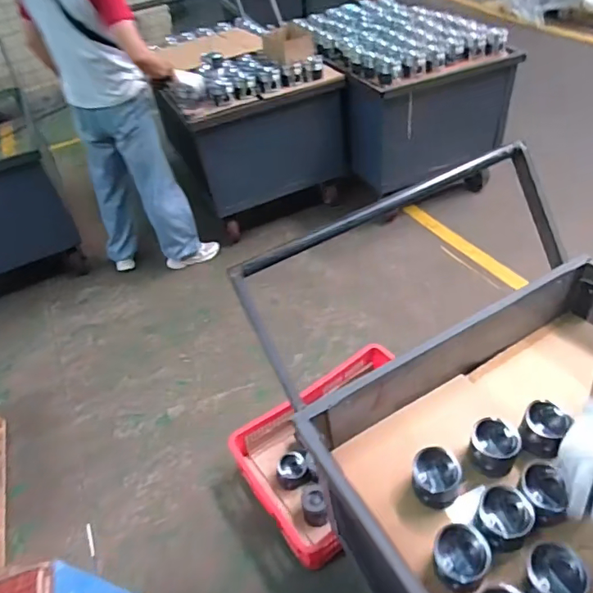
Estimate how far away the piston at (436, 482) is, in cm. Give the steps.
Opposite edges: (437, 446), (437, 509)
Actual size: about 11.9 cm
Size in pixels = 509 - 446 = 63 px
Focal length: about 480 px
Distance from the camera = focal length * actual size / size in pixels = 480 * 11.9 / 63 = 90.7 cm
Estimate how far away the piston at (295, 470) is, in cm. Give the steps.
Opposite edges: (293, 450), (293, 489)
Actual size: about 12.3 cm
Size in pixels = 489 - 450 = 39 px
Distance from the camera = focal length * actual size / size in pixels = 480 * 12.3 / 39 = 151.4 cm
